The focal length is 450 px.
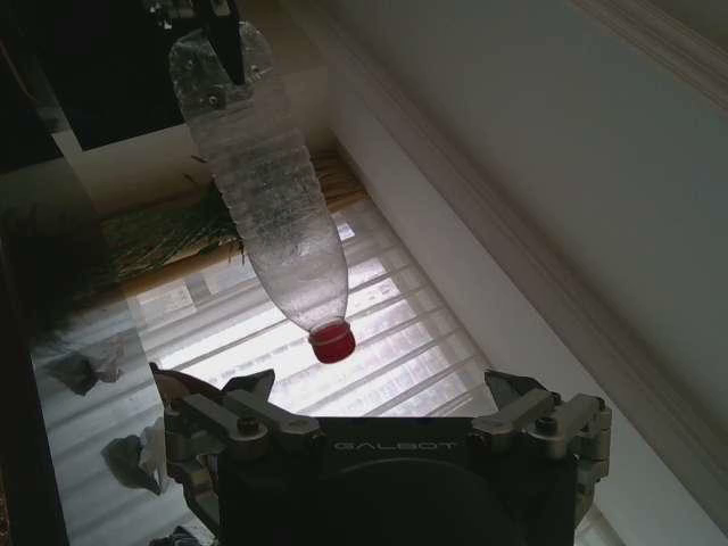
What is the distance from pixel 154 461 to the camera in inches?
19.01

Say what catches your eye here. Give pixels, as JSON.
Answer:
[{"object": "bottle", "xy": [269, 188]}]
